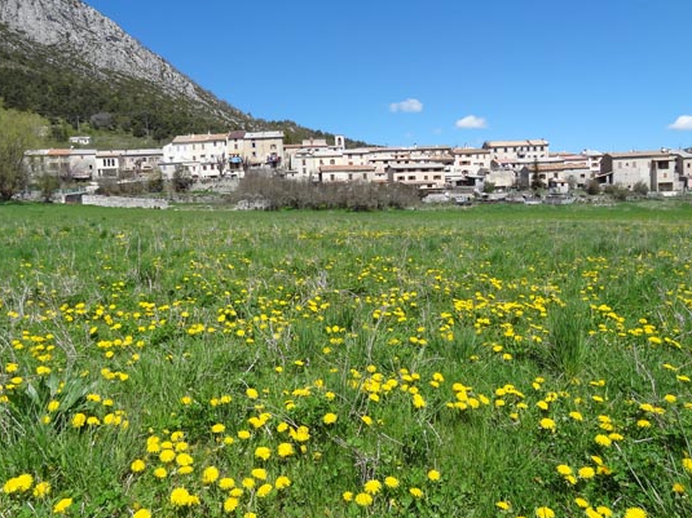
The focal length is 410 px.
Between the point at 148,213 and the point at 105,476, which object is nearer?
the point at 105,476

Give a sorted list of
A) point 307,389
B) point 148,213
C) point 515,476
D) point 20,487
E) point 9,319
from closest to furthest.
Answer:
point 20,487 < point 515,476 < point 307,389 < point 9,319 < point 148,213

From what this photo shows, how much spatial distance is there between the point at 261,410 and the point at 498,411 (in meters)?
1.84

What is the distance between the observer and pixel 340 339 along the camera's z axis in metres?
4.58

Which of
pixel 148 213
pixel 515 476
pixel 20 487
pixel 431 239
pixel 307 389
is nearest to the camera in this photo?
pixel 20 487

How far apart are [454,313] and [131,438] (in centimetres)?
430

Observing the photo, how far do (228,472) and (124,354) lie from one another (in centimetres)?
218

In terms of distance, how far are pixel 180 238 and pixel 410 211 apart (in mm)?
54363

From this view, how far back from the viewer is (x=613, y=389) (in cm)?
371

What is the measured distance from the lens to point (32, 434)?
8.38 feet

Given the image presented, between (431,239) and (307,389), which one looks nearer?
(307,389)

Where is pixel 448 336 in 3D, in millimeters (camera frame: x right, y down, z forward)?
(1106, 841, 4542)

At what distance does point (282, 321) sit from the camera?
517 cm

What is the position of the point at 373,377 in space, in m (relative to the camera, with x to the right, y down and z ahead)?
(0.23, 1.01, 3.55)

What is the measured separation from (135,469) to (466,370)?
2.88 metres

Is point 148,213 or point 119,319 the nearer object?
point 119,319

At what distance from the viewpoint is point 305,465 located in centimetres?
266

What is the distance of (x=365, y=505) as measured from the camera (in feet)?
7.43

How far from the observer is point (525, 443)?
9.48 feet

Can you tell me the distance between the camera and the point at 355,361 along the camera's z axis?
13.8 feet

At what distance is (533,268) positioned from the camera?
8983 millimetres

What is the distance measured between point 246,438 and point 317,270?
5.57 meters

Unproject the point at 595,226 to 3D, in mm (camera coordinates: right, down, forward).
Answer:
(14771, -1930, 24910)
